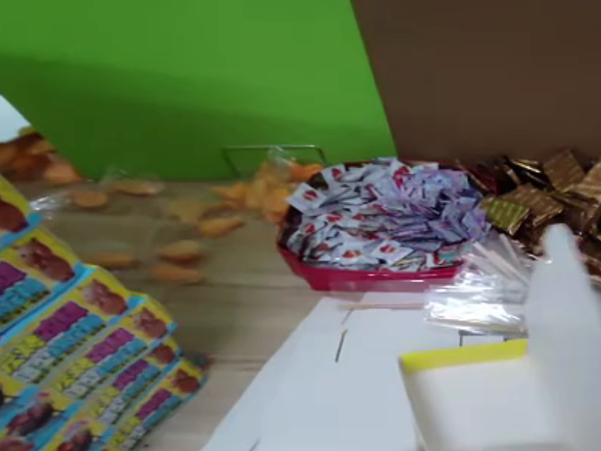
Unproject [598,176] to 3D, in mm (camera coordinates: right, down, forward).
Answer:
(363, -100, 560)

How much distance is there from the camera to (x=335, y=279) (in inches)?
23.97

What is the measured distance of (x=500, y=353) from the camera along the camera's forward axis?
0.441m

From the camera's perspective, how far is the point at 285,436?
0.446 m

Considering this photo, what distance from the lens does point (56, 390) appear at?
42.7 centimetres

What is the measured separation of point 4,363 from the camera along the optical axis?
1.284 feet

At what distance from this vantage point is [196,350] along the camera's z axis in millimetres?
596

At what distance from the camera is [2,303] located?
0.396 meters

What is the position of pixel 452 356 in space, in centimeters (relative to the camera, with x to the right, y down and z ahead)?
(14.1, 16.9, 44.9)

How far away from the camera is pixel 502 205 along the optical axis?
592mm

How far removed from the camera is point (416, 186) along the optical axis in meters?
0.697
